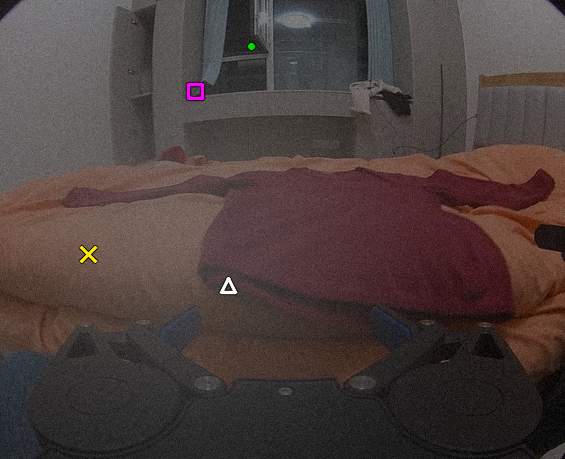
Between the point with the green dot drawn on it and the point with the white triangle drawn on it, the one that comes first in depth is the point with the white triangle drawn on it.
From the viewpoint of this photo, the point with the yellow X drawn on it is 23.5 cm away.
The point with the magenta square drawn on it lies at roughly 197.4 cm from the camera.
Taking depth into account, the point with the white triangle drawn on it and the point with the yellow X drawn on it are 17.7 cm apart.
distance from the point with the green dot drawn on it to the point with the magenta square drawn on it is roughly 83.7 cm
